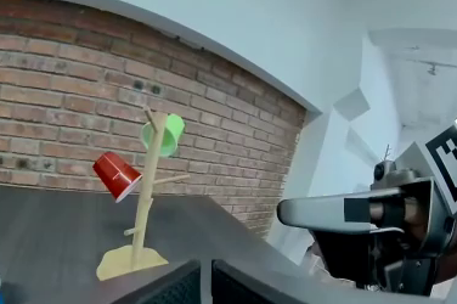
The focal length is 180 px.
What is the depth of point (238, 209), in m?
1.165
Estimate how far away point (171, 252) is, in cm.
47.5
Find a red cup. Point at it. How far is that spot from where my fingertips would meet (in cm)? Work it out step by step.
Where the fingertips would meet: at (217, 255), depth ≈ 11.0 cm
Red cup: at (117, 175), depth ≈ 30.2 cm
Forward = object depth − fingertip depth = 30.2 − 11.0 = 19.2 cm
Right of the fingertips ≈ -15.9 cm
Down from the fingertips ≈ -4.4 cm
Straight-line distance = √(forward² + right² + down²) = √(19.2² + (-15.9)² + (-4.4)²) = 25.3 cm
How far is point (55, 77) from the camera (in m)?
0.503
